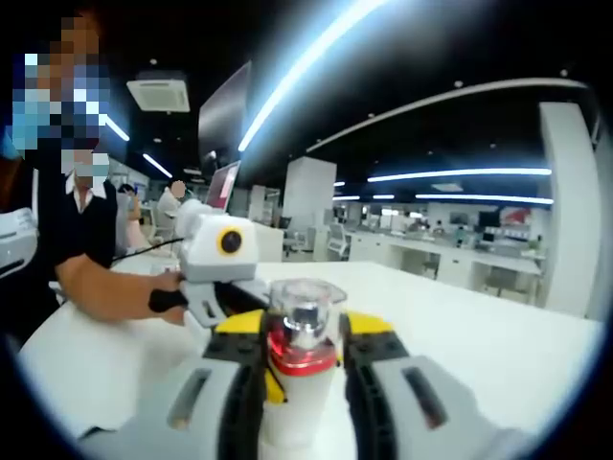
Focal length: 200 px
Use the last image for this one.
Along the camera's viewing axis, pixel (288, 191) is 17.7 ft out.
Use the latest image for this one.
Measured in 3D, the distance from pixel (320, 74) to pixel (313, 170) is 10.8 ft.
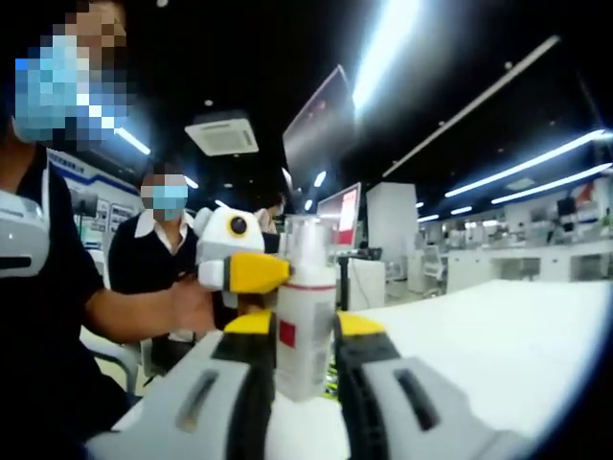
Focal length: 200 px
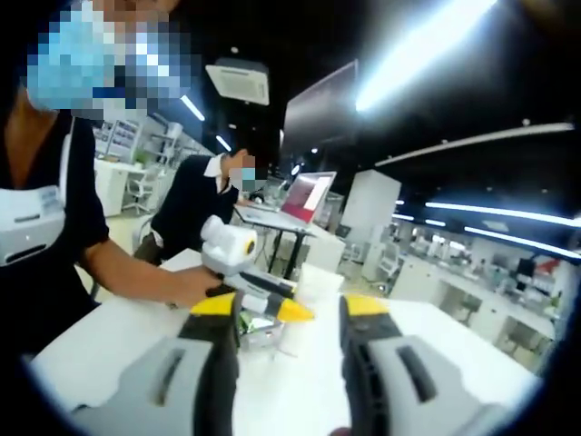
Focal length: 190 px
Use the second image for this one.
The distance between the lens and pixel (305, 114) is 2.8 ft.
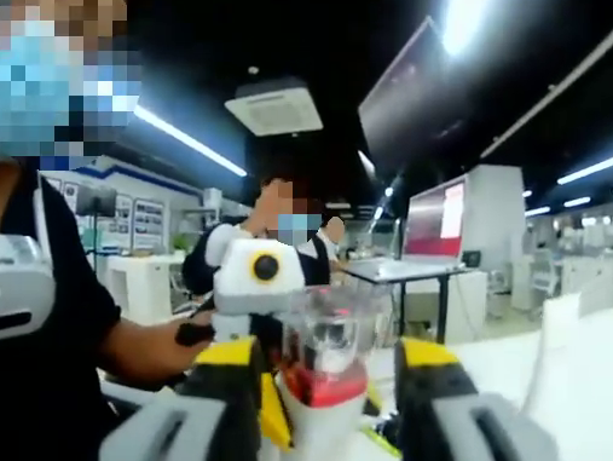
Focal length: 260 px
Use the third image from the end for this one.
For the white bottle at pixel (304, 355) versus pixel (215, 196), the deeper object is pixel (215, 196).
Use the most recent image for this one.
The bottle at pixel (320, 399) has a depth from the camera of 0.3 ft.
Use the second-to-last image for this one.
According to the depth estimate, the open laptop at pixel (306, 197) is 2.7 ft from the camera.
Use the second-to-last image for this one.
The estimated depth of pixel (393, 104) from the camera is 6.7 ft.
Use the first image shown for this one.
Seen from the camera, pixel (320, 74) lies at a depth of 6.7 ft.
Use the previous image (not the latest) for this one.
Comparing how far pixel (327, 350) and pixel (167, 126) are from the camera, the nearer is pixel (327, 350).
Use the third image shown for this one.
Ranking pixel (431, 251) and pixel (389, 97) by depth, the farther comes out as pixel (431, 251).
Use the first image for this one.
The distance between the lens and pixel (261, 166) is 17.8 ft.
